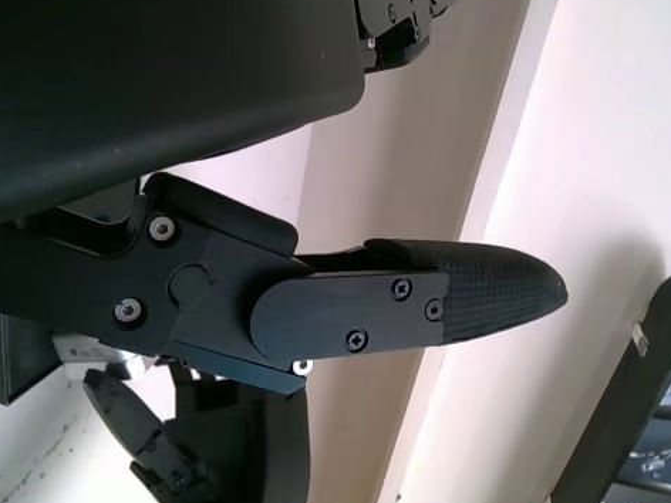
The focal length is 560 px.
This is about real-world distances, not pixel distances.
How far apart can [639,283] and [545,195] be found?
0.144 m

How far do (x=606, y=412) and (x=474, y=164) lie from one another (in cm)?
32.6

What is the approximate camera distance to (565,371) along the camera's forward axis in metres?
0.669

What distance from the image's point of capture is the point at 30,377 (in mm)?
195

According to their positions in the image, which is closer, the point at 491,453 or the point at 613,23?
the point at 613,23

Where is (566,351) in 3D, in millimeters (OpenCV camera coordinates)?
(265, 115, 658)

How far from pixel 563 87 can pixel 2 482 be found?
0.538 metres

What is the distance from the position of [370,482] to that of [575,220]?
43.0 centimetres

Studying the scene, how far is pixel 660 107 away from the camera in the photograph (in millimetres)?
535

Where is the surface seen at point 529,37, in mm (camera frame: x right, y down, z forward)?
(173, -192, 496)

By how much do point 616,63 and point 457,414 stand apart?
1.445 feet

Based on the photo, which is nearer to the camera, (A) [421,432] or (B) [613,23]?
(B) [613,23]

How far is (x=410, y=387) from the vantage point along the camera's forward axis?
2.150 ft

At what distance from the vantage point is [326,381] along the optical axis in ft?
2.439

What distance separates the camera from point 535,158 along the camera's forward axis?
0.570 metres

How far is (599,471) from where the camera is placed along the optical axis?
64.7 cm

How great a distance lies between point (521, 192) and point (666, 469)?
1.180 feet

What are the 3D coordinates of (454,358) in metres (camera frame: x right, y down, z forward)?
(0.141, 0.128, 0.680)

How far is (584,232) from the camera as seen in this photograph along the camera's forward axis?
595mm

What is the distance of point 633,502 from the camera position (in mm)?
664
